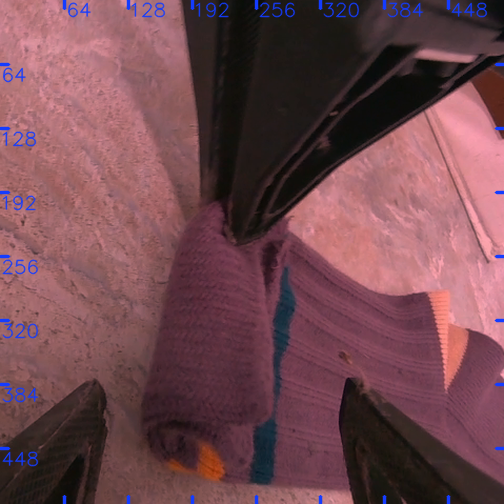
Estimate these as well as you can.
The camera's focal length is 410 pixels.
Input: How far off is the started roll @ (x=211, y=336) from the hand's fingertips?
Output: 1.6 cm.
